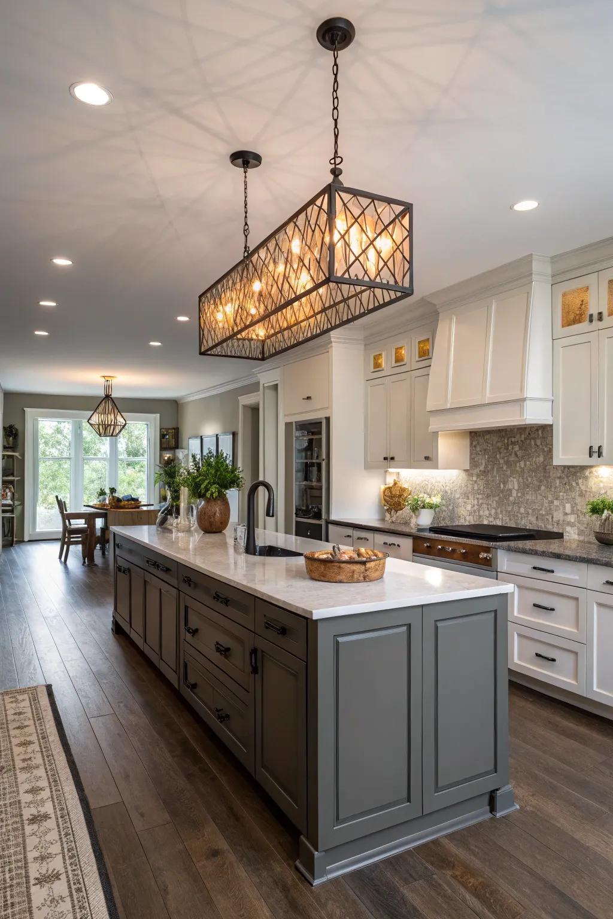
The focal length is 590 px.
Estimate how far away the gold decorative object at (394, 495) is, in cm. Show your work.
Endpoints: (396, 479), (396, 515)
Physical size ≈ 33.3 cm
Size in the image = 515 - 479 = 36 px
Depth = focal length · physical size / size in the image = 590 · 33.3 / 36 = 545.8 cm
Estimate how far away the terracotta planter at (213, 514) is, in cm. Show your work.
Endpoints: (213, 498), (213, 533)
Physical size ≈ 25.3 cm
Size in the image = 533 - 498 = 35 px
Depth = focal length · physical size / size in the image = 590 · 25.3 / 35 = 426.5 cm
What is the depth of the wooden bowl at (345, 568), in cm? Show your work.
Endpoints: (305, 566), (385, 566)
Physical size ≈ 32.2 cm
Size in the image = 385 - 305 = 80 px
Depth = focal length · physical size / size in the image = 590 · 32.2 / 80 = 237.5 cm
